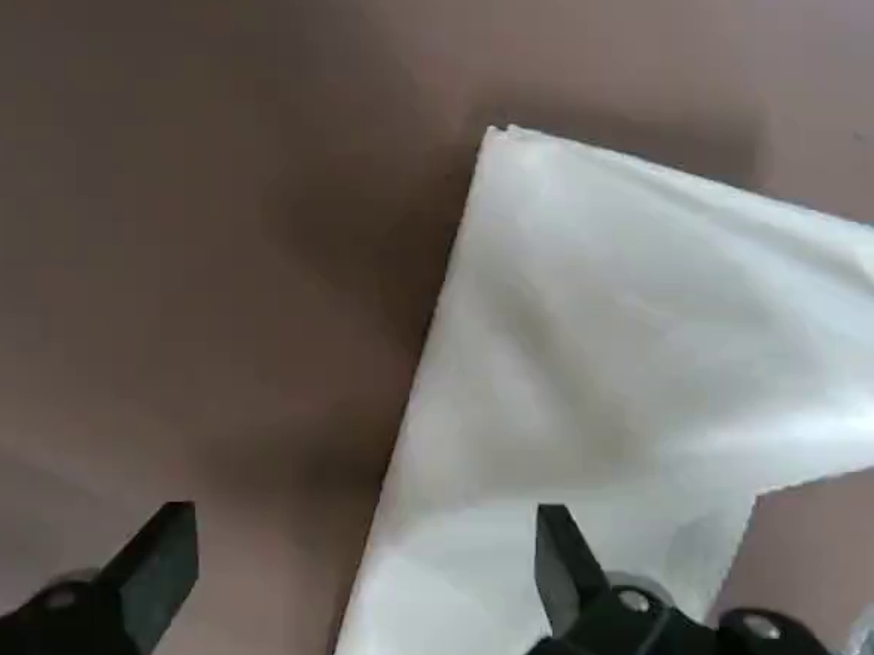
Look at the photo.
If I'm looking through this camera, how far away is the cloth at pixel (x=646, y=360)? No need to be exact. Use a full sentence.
The distance from the camera to the cloth is 0.20 meters.

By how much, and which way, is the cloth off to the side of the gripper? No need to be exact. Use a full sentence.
The sideways correction needed to align the end effector with the cloth is 0.10 meters right.

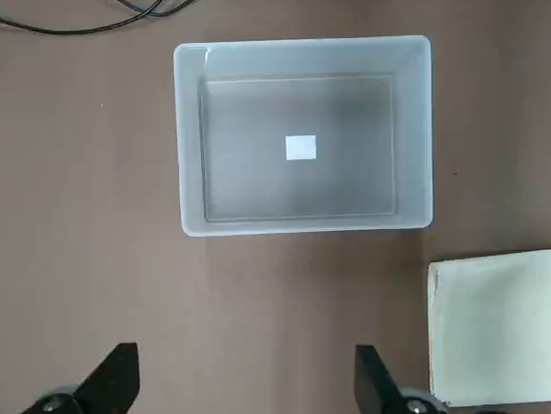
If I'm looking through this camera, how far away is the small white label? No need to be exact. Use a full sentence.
The distance from the camera to the small white label is 0.56 meters.

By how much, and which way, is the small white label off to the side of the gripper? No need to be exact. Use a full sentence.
The sideways correction needed to align the end effector with the small white label is 0.05 meters right.

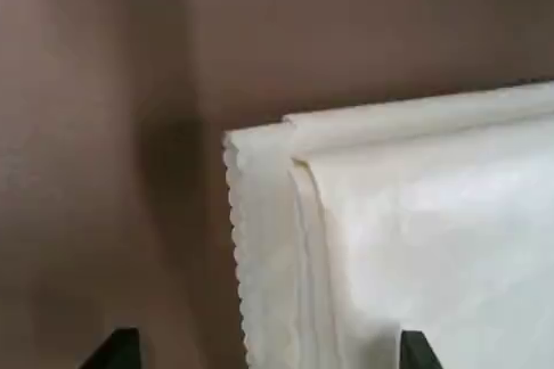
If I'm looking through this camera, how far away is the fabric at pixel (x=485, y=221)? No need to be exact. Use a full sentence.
The distance from the camera to the fabric is 0.16 meters.

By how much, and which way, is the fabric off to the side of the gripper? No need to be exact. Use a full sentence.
The sideways correction needed to align the end effector with the fabric is 0.08 meters right.

